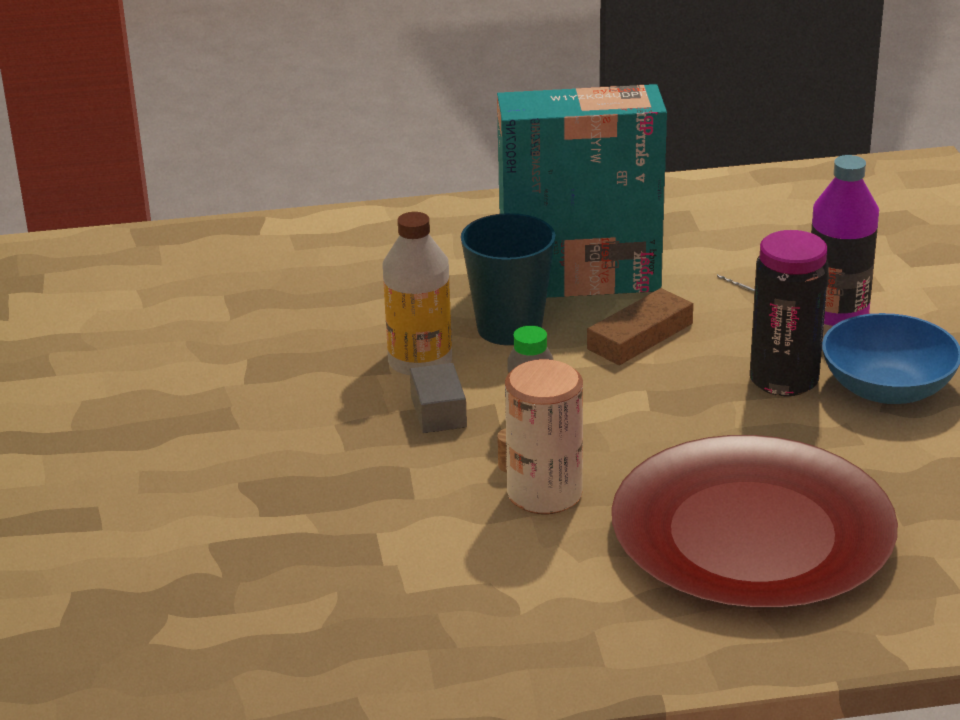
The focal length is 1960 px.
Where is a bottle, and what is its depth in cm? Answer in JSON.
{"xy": [847, 239], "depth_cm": 189.1}
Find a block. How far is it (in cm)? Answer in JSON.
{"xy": [438, 398], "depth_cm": 179.3}
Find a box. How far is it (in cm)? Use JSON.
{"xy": [589, 182], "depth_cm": 193.5}
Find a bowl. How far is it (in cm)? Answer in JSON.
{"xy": [891, 357], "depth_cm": 188.0}
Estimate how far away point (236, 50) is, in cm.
461.1
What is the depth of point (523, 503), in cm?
169.3
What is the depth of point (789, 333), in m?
1.80
